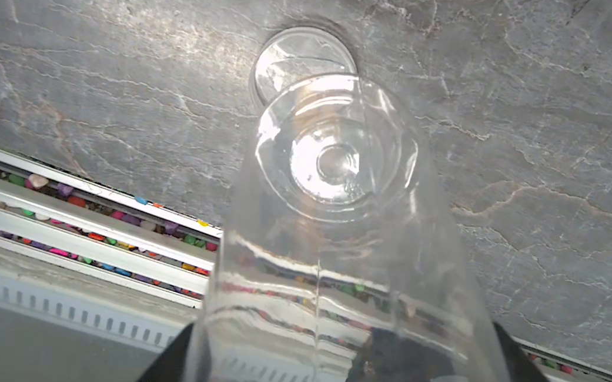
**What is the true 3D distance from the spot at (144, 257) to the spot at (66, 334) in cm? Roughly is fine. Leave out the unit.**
13

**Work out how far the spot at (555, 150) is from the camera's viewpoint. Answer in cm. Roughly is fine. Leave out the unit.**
25

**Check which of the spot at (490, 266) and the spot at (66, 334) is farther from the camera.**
spot at (66, 334)

